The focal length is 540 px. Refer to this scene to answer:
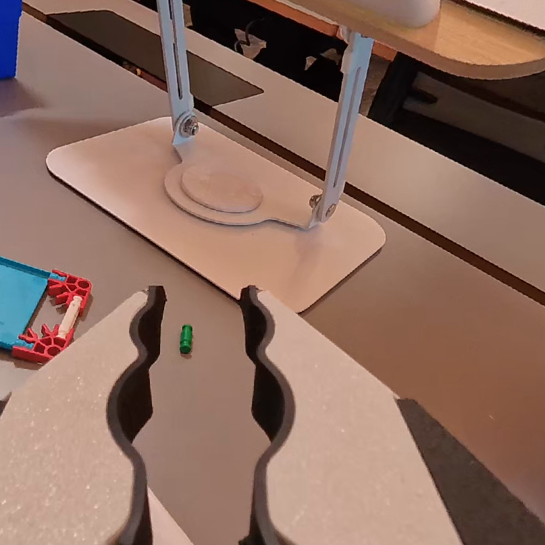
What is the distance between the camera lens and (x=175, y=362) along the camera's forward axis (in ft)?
0.908

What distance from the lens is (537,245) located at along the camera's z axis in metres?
0.500

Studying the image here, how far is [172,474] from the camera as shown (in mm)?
223

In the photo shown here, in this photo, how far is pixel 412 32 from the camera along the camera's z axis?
0.261 metres

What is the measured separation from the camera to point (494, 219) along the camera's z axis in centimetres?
52.1

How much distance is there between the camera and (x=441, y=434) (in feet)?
0.291

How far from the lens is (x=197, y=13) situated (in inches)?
88.68

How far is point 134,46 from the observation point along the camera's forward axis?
633mm

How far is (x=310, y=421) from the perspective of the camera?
3.46 inches
